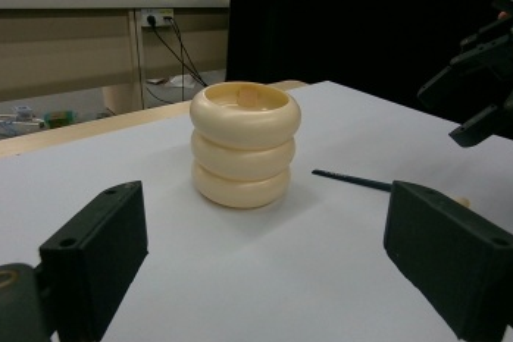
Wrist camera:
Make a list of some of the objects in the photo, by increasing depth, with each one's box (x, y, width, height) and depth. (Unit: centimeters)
- cream ribbed cup: [190, 82, 111, 126], 27.1 cm
- dark thin stick: [312, 169, 79, 23], 37.5 cm

